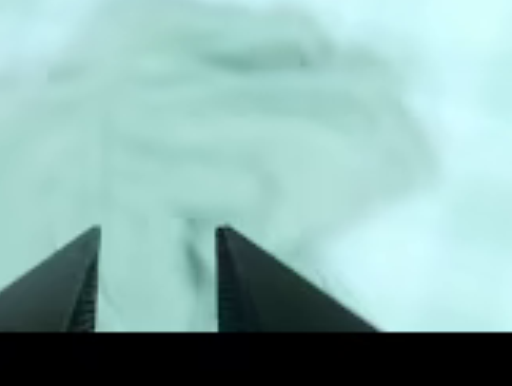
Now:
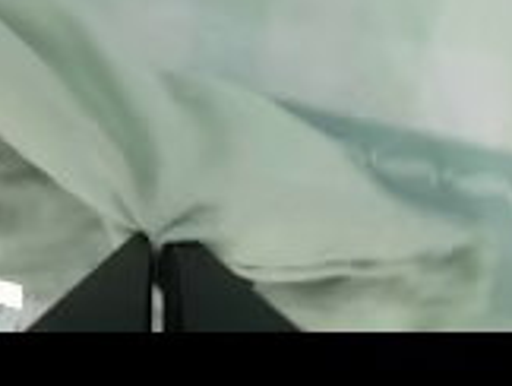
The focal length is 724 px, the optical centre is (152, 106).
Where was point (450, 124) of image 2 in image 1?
out of view
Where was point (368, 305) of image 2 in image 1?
out of view
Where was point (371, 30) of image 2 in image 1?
out of view
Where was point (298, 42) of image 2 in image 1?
out of view
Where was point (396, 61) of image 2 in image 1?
out of view
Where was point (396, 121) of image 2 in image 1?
out of view
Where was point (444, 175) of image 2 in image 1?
out of view
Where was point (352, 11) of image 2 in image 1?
out of view
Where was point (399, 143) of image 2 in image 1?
out of view
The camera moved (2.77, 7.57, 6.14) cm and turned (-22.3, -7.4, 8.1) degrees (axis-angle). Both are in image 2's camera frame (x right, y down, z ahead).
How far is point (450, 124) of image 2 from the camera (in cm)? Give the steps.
Match in image 1: out of view, so can't triangulate
Estimated depth ~ 35.3 cm
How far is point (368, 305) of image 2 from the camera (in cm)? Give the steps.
Match in image 1: out of view, so can't triangulate
Estimated depth ~ 36.9 cm
